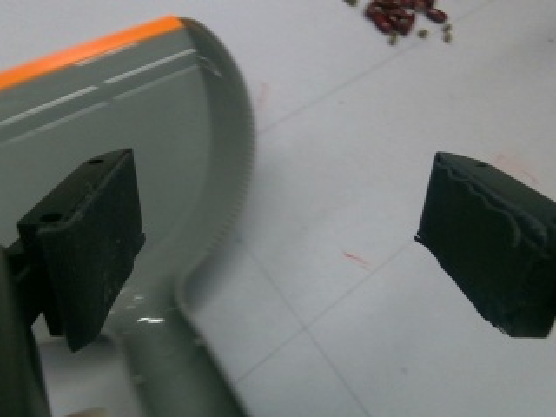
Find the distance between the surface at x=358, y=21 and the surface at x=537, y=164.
13.6 cm
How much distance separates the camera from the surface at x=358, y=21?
24.2 cm
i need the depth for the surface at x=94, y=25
20.8 cm
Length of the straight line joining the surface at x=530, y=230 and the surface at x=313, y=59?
17.9 cm
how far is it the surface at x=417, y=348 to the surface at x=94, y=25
23.9 cm
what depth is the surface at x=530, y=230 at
7.4 cm
